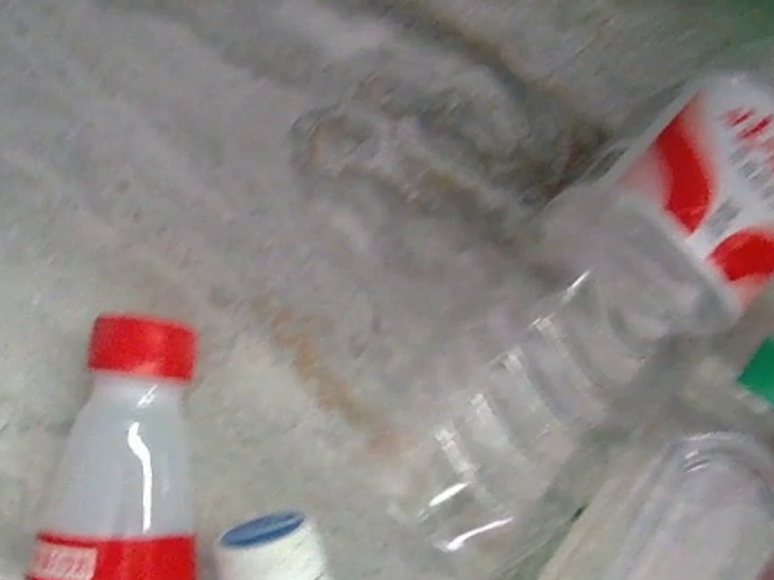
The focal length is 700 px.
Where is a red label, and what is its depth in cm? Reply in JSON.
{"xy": [75, 564], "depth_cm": 17.8}
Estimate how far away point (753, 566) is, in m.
0.207
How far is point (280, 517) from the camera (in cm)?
20.5
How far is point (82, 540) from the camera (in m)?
0.180
